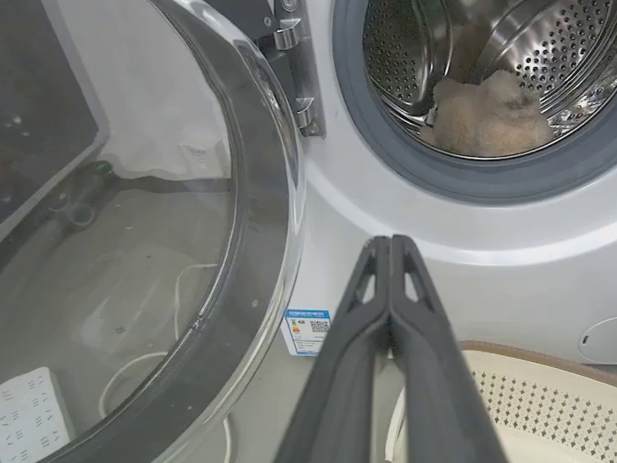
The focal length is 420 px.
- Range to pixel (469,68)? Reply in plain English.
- Approximately 710 mm.
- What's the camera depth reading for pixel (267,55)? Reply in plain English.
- Looks like 364 mm.
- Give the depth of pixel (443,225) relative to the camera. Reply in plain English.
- 487 mm from the camera.
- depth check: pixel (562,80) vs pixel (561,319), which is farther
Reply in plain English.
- Probably pixel (562,80).
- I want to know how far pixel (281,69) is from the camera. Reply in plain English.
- I'd say 377 mm.
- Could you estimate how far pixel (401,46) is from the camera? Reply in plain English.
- About 726 mm.
